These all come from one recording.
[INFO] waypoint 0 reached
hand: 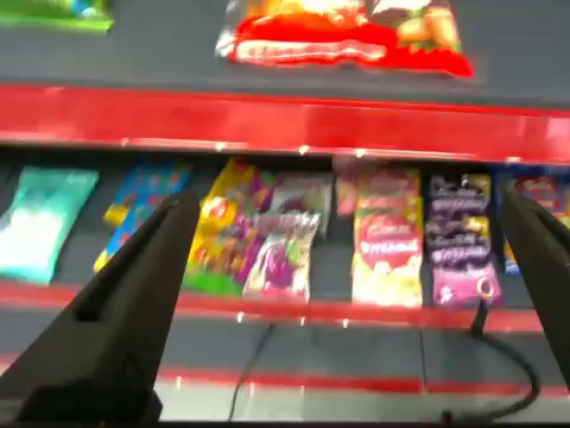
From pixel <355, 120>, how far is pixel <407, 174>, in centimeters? 46.9 centimetres.
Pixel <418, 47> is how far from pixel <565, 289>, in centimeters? 22.6 centimetres.
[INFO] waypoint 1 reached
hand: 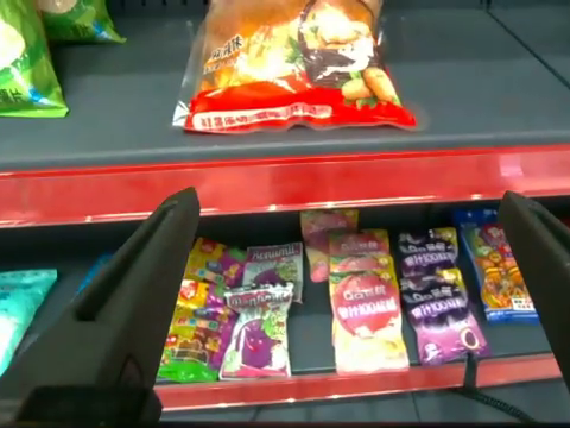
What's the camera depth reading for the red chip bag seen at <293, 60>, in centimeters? 28.7 centimetres.
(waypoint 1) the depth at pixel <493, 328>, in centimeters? 59.5 centimetres.
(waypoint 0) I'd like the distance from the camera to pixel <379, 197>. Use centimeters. 66.9 centimetres.
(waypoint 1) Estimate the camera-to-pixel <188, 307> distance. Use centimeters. 65.6 centimetres.
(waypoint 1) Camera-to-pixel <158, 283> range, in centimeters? 9.6 centimetres.
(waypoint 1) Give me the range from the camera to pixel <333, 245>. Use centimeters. 71.3 centimetres.
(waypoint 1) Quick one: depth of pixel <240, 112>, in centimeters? 30.0 centimetres.
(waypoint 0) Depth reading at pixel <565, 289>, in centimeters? 8.6 centimetres.
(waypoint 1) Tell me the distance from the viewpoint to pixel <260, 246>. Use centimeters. 74.3 centimetres.
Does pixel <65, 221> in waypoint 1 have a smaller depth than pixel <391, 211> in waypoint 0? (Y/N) Y.
